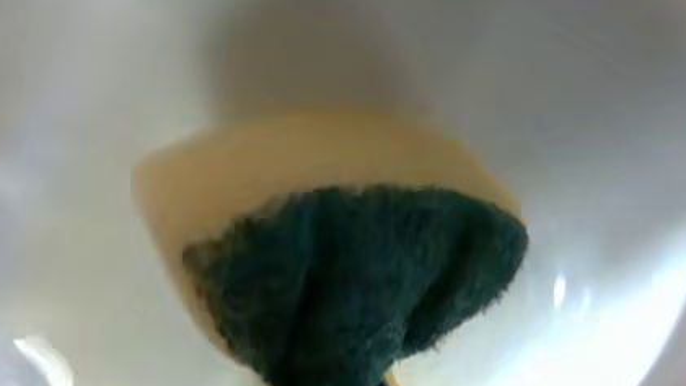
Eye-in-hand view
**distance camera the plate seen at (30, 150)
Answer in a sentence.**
The camera is separated from the plate seen at (30, 150) by 8.7 centimeters.

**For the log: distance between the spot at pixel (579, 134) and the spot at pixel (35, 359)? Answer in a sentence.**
The distance separating the spot at pixel (579, 134) and the spot at pixel (35, 359) is roughly 11.7 centimeters.

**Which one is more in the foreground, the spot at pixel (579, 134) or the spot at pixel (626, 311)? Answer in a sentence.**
Measured from the camera, the closer of the spot at pixel (579, 134) and the spot at pixel (626, 311) is the spot at pixel (579, 134).

